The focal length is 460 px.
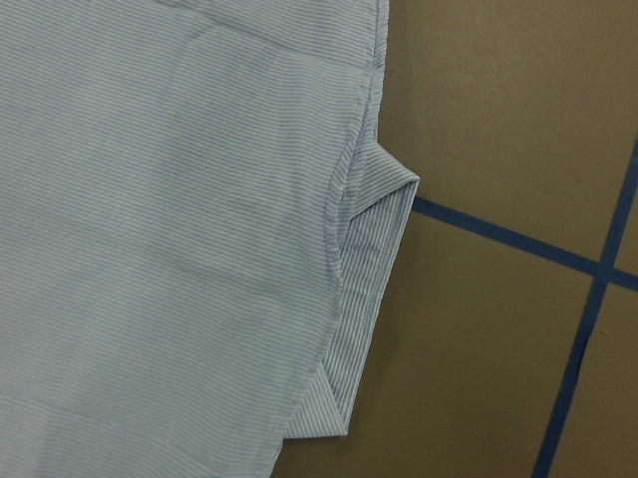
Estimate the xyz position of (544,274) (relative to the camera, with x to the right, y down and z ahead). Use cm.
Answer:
(14.4, 2.4, 29.5)

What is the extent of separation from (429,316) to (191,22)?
0.790 feet

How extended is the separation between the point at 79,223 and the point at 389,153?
0.196m

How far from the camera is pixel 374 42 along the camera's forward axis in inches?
11.38

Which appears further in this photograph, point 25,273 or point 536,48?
point 536,48

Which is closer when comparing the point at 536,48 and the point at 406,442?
the point at 406,442

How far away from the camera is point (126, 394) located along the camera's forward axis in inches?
10.56

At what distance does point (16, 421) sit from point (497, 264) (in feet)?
0.996

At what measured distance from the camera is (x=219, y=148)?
0.282 metres

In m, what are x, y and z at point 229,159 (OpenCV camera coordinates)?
(-0.055, -0.047, 0.280)

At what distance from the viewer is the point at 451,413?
0.285m

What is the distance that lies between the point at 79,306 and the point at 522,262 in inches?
10.79

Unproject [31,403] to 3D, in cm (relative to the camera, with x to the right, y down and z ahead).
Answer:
(-16.7, 9.7, 26.6)

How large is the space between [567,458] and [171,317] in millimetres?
260

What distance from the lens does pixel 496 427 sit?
0.285 m

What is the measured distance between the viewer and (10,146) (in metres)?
0.281

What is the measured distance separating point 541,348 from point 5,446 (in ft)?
1.071

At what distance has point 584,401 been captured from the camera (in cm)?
29.0

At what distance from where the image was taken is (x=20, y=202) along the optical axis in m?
0.277

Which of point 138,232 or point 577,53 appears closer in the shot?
point 138,232

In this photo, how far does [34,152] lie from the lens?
28.1cm
